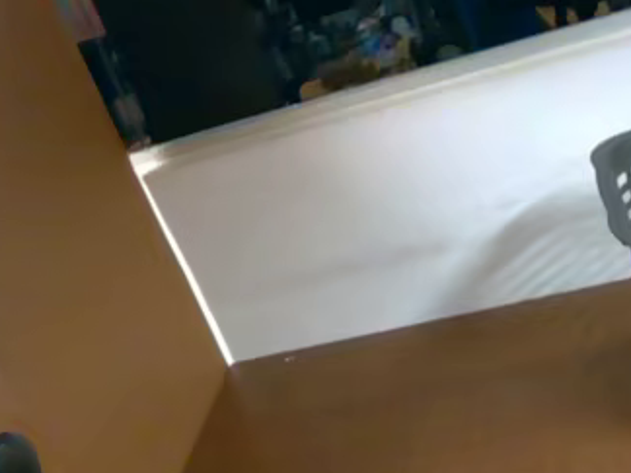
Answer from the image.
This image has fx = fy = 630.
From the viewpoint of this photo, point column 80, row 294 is seven hundred ninety-three millimetres away.
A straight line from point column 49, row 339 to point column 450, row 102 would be five hundred eighty-three millimetres long.
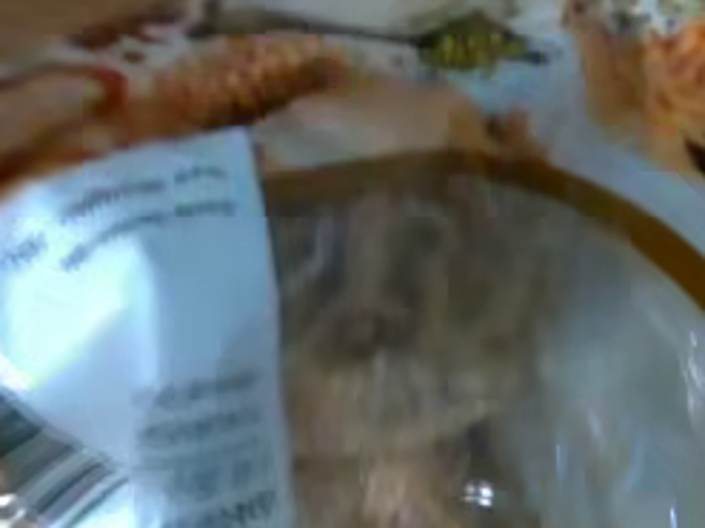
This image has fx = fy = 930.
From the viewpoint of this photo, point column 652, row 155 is ninety-three millimetres away.
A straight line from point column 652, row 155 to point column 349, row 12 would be thirty-five millimetres long.
